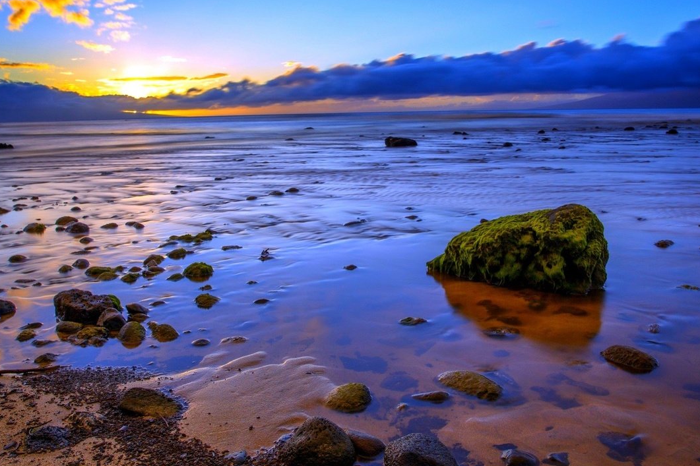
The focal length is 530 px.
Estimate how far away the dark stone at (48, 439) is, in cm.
285.9
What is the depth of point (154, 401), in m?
3.193
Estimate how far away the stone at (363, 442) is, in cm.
282.0
